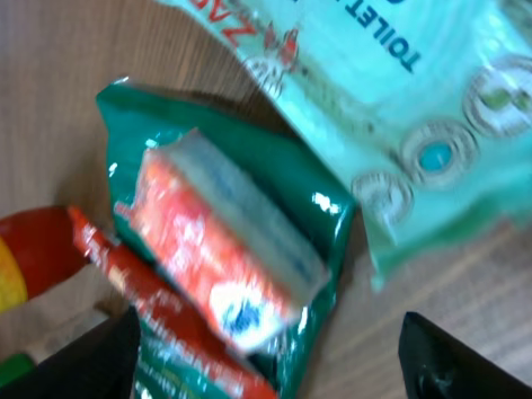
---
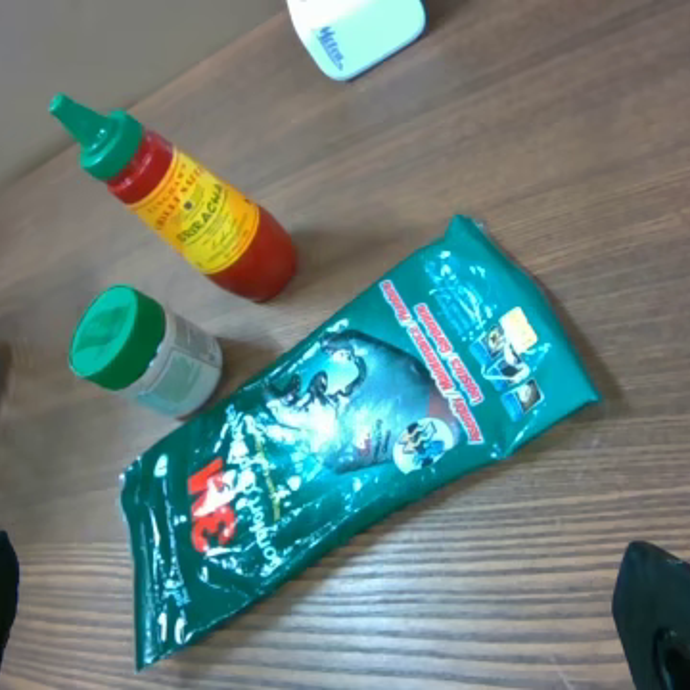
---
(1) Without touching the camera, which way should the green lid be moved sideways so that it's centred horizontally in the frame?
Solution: right
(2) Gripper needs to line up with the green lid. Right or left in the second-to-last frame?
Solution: left
